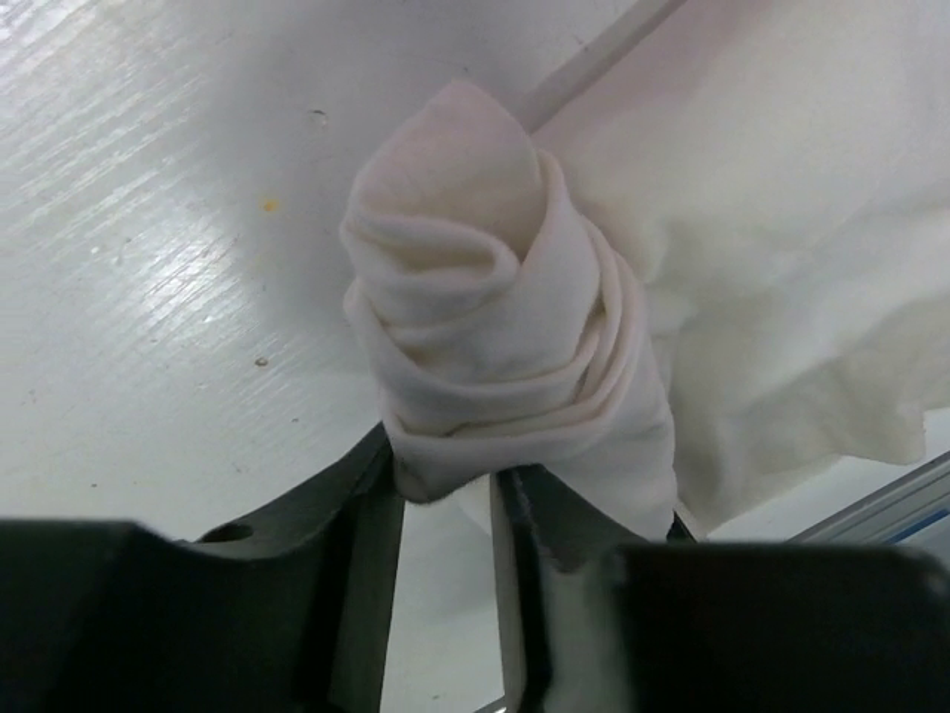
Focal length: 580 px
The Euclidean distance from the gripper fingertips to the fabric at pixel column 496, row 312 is 5 centimeters.
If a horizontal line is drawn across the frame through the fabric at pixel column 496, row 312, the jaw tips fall below it.
